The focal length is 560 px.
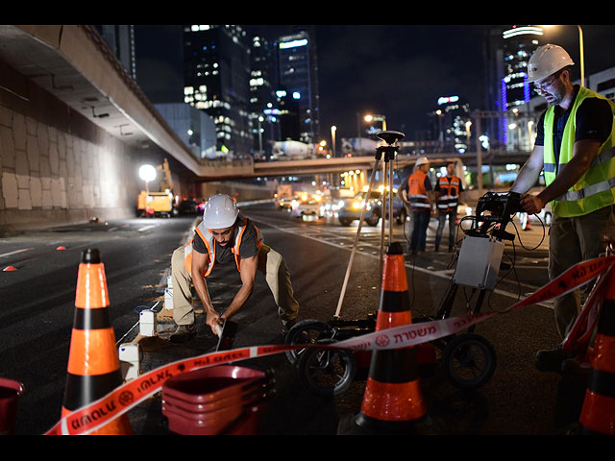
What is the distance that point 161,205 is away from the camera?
47.2 meters

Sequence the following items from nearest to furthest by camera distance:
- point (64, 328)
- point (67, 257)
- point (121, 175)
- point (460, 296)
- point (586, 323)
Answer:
point (586, 323) < point (64, 328) < point (460, 296) < point (67, 257) < point (121, 175)

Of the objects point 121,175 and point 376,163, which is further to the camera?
point 121,175

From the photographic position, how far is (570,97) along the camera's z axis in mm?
4102

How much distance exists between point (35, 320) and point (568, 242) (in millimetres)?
5189

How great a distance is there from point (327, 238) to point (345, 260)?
19.8 ft

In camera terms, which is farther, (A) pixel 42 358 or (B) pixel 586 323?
(A) pixel 42 358

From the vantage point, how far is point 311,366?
152 inches

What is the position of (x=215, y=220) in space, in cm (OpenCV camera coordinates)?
(-72, -8, 443)

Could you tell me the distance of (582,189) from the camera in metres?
4.03

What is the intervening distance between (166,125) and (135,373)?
167 ft

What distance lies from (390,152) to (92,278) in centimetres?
292

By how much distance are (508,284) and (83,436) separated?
21.8ft

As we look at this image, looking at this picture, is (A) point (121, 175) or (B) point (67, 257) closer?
(B) point (67, 257)

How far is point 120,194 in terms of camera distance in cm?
4631

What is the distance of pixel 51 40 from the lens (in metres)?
20.9

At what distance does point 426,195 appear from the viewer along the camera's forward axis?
480 inches

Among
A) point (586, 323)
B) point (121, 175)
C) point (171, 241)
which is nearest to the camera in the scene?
point (586, 323)

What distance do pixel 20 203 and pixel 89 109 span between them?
11.5 m

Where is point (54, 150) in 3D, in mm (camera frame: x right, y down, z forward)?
(-13571, -4301, 30172)

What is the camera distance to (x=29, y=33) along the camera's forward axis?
769 inches

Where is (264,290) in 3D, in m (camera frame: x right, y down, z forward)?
(-0.60, 0.85, 7.94)

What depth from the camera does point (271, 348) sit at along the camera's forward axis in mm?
2975
